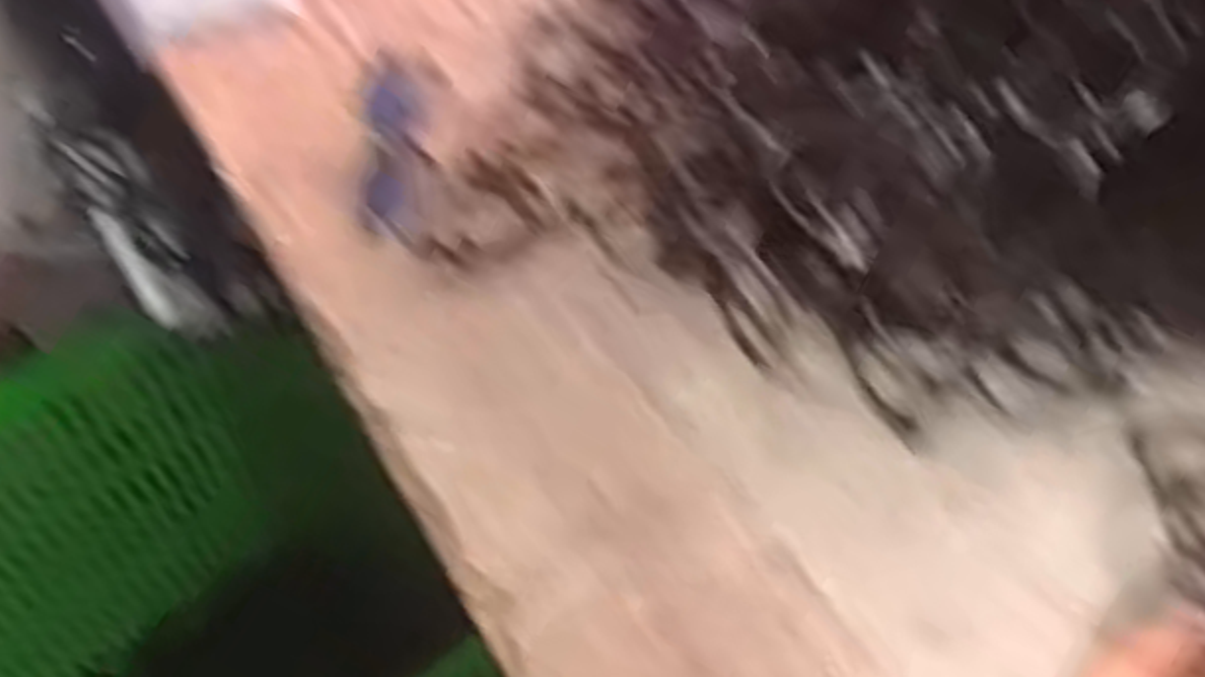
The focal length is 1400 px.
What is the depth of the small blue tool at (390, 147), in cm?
86.6
